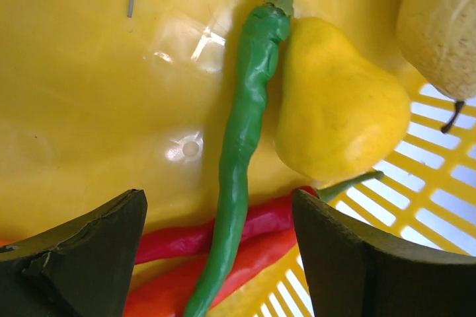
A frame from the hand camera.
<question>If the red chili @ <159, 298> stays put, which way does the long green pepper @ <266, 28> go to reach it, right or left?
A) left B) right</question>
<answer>A</answer>
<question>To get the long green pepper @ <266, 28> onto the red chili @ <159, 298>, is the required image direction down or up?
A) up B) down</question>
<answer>B</answer>
